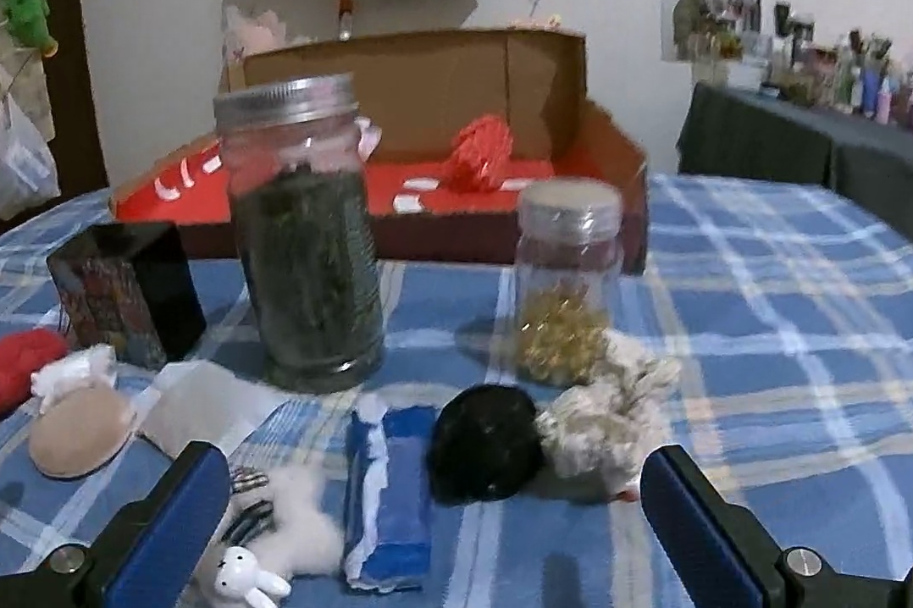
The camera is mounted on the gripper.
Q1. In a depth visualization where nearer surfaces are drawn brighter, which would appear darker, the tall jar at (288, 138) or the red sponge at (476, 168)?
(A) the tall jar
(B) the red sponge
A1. (B) the red sponge

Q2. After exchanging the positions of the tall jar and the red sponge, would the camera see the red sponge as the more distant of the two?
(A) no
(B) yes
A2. (A) no

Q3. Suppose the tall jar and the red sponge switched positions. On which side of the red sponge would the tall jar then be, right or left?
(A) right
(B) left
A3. (A) right

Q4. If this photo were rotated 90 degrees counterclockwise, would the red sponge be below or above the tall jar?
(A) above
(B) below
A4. (A) above

